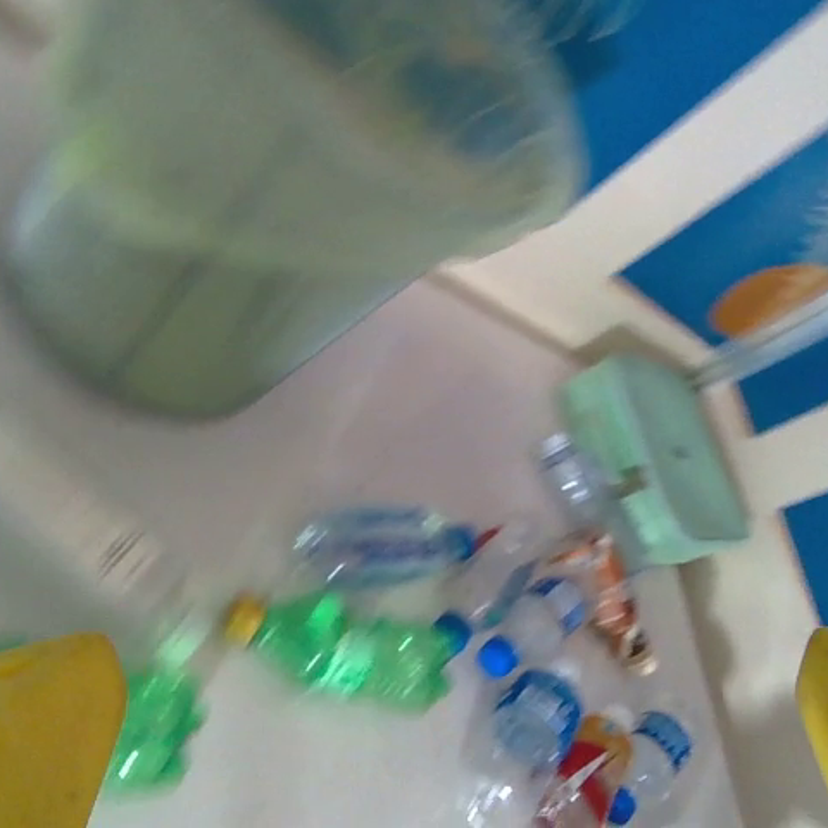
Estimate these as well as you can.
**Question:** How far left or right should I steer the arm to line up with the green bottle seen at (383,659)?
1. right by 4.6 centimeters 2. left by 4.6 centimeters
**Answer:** 2.

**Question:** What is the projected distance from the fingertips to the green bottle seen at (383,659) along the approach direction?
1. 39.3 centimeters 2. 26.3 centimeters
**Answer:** 2.

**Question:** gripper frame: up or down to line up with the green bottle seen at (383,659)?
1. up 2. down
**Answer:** 2.

